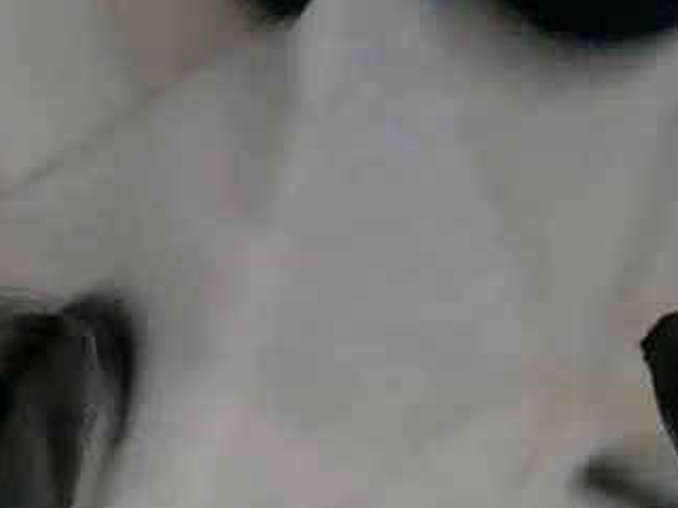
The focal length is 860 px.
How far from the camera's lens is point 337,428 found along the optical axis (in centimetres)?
64.5

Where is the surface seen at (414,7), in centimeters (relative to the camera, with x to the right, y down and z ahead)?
(5.3, -18.2, 63.5)

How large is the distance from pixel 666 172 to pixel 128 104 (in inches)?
16.19

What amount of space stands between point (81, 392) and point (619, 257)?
0.628 metres

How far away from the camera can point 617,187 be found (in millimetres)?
673

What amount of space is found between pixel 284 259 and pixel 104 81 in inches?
7.22

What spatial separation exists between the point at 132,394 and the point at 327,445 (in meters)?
0.151

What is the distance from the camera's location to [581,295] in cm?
67.2

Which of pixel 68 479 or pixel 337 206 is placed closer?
pixel 68 479

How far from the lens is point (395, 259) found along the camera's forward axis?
645 millimetres

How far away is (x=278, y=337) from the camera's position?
632mm

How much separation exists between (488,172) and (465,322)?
0.114m

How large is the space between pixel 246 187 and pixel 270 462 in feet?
0.678

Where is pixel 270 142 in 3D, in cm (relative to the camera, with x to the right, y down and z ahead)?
(-5.2, -8.2, 62.3)

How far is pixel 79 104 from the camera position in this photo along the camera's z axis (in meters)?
0.597

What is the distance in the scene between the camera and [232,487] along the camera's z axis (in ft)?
2.077

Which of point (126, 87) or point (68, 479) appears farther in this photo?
point (126, 87)

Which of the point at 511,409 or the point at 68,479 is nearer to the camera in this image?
the point at 68,479

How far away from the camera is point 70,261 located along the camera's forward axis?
603 mm

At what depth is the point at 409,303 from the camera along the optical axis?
2.129 ft

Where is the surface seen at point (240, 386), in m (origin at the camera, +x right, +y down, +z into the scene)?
(-0.075, 0.097, 0.630)
